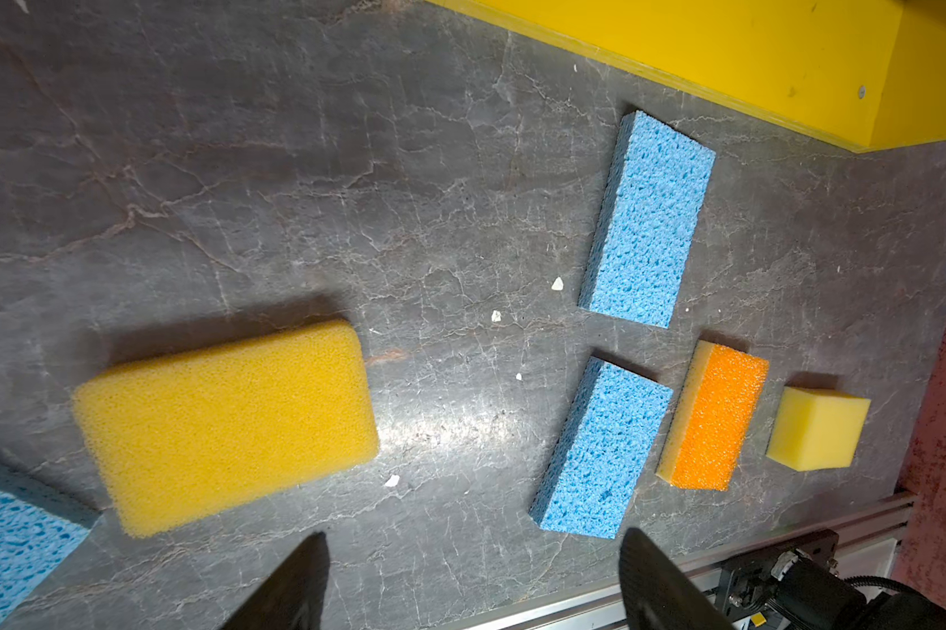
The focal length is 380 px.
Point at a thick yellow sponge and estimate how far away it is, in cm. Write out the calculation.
Location: (219, 425)
Edge pixels: (206, 348), (256, 497)
Apparent size = sqrt((256 - 206)**2 + (497 - 348)**2) = 157 px
Actual size ~ 7.0 cm
Distance from the camera = focal length * actual size / apparent size = 380 * 7.0 / 157 = 16.9 cm
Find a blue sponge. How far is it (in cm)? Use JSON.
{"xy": [661, 168], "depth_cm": 25.1}
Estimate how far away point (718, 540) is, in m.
0.388
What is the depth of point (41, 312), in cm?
16.1
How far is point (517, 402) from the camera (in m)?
0.262
